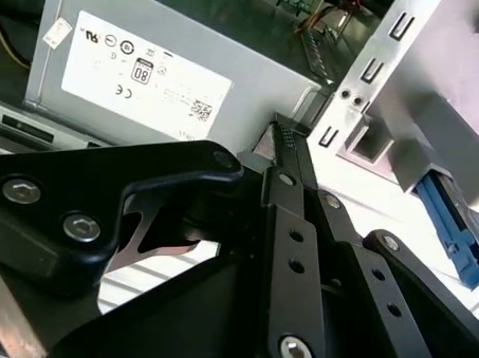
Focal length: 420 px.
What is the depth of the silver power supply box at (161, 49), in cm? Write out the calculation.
True span ≈ 13.8 cm
Endpoints: (41, 24), (324, 84)
Span in the image = √((324 - 41)² + (84 - 24)²) = 289 px
Distance from the camera = focal length · true span / span in the image = 420 · 13.8 / 289 = 20.1 cm
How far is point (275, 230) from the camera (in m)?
0.095
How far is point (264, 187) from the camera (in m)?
0.118
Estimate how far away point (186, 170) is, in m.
0.106
